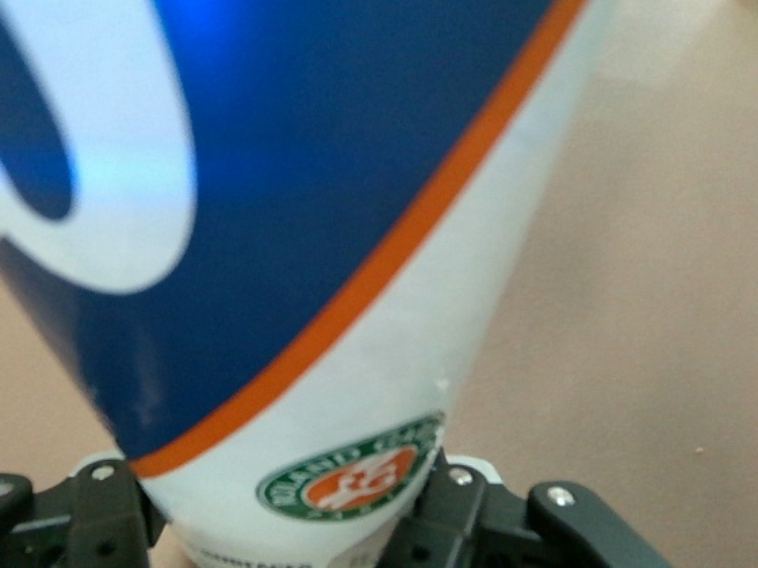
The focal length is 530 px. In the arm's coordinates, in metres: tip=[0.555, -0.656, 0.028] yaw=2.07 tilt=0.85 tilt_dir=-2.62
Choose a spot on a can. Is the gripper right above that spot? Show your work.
Can: pixel (298, 123)
Spot straight below the gripper: (302, 477)
Error right in the image ≈ 0.011 m
Error up in the image ≈ -0.021 m (as if seen from straight overhead; perspective puts the point's pixel above the landing spot)
Image right, in the arm's axes = (cos(yaw), sin(yaw)) = (cos(2.07), sin(2.07)) = (-0.479, 0.878)
Image up, in the arm's axes = (-sin(yaw), cos(yaw)) = (-0.878, -0.479)
Move = error right · image right + error up · image up = 0.011 · (-0.479, 0.878) + (-0.021) · (-0.878, -0.479) = (0.013, 0.020) m
New position = tip + move = (0.555, -0.656) + (0.013, 0.020) = (0.568, -0.636) m
Distance to move = √(0.013² + 0.020²) = 0.024 m
Lined up (within 0.02 m)? 0.024 ≥ 0.02, so no
